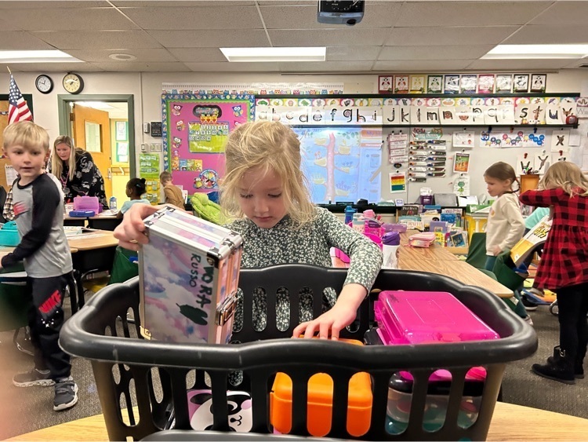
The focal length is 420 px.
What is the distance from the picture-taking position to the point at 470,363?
1.26ft

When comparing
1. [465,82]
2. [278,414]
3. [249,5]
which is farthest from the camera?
[465,82]

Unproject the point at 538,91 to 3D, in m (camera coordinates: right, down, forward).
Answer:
(2.94, -1.56, 5.12)

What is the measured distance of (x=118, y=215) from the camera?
4.12m

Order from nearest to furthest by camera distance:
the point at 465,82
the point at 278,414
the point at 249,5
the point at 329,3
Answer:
the point at 278,414
the point at 329,3
the point at 249,5
the point at 465,82

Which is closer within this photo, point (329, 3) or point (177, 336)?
point (177, 336)

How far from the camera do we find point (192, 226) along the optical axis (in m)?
0.53

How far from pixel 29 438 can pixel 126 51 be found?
4512 mm

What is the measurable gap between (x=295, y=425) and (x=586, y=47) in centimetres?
533

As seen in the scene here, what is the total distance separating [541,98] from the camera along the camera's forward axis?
509cm

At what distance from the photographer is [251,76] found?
530 cm

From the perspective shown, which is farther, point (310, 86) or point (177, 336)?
point (310, 86)

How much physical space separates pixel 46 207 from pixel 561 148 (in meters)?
5.52

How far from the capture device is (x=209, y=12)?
3260mm

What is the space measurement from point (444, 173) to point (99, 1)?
4.08m

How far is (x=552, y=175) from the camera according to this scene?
8.24 feet

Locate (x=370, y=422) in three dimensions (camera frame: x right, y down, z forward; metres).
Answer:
(0.08, 0.20, 0.42)

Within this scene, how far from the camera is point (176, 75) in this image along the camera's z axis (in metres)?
5.34

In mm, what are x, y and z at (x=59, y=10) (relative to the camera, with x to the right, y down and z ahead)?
(-1803, -1613, 3260)

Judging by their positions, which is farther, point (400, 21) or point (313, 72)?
point (313, 72)

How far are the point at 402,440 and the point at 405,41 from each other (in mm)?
4093

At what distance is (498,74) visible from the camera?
16.8 ft

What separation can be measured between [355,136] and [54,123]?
12.8 ft
